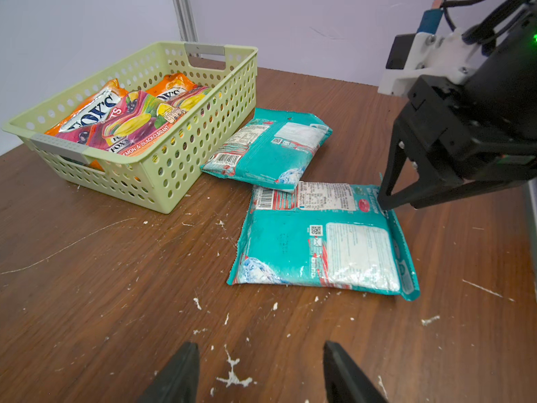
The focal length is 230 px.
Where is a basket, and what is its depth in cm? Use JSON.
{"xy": [151, 179], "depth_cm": 23.6}
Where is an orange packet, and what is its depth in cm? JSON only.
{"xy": [176, 84], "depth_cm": 45.0}
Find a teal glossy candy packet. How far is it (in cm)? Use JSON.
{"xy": [319, 236], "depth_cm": 22.2}
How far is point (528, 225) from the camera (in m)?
0.242
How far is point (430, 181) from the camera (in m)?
0.166
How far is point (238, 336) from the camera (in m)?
0.193
